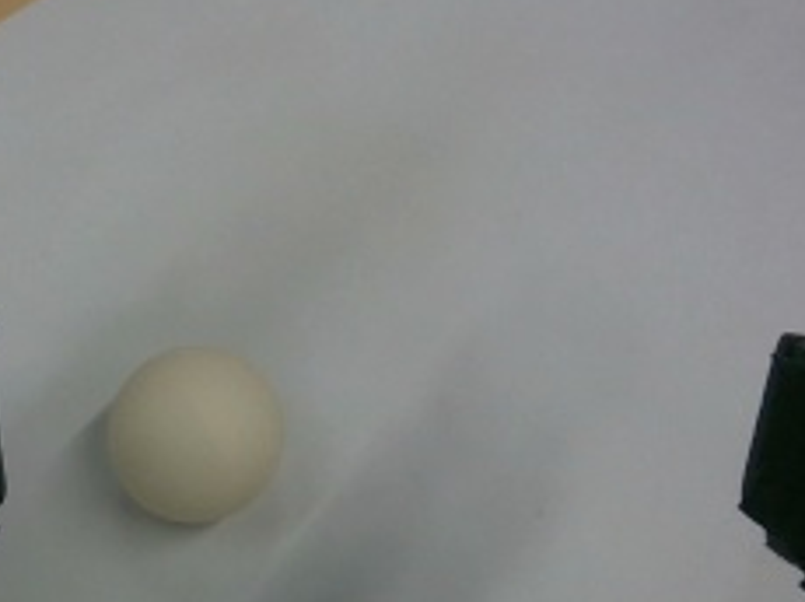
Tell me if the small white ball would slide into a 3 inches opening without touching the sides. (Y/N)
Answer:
Y
